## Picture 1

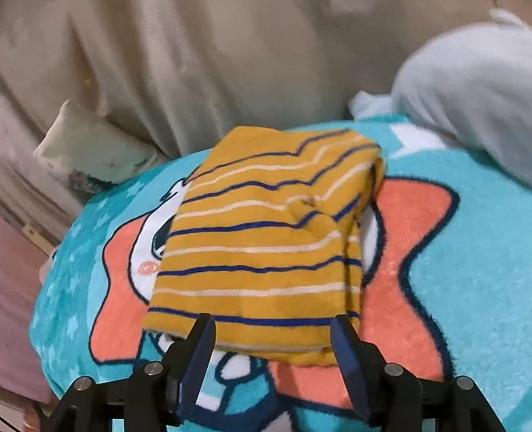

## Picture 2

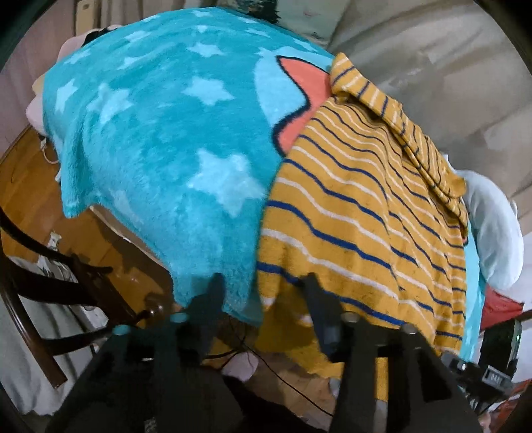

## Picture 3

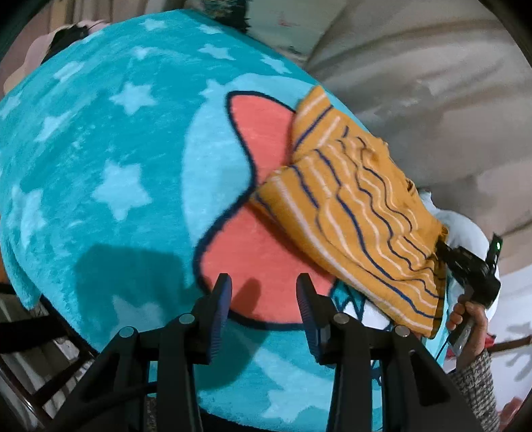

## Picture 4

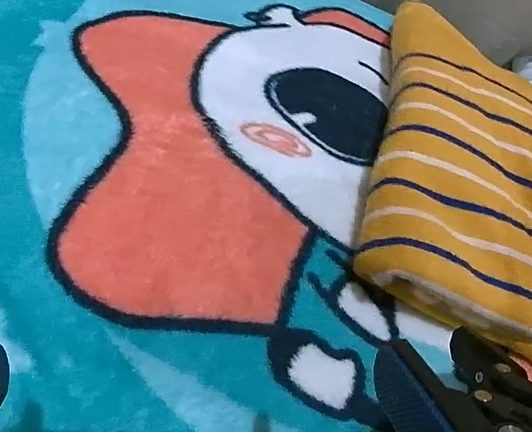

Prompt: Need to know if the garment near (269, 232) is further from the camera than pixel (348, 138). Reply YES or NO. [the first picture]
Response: NO.

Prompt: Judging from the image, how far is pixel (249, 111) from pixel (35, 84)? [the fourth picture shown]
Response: About 16.0 centimeters, straight-line.

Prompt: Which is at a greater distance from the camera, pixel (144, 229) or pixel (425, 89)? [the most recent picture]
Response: It's pixel (425, 89).

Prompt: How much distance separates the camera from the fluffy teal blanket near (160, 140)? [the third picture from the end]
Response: About 13.8 centimeters.

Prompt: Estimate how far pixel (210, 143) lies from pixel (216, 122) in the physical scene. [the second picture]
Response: Around 2.7 centimeters, point to point.

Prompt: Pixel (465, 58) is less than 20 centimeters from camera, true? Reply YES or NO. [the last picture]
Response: NO.

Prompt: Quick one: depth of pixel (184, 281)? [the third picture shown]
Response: Maybe 14.3 centimeters.

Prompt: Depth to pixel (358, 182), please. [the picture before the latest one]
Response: Close to 23.1 centimeters.

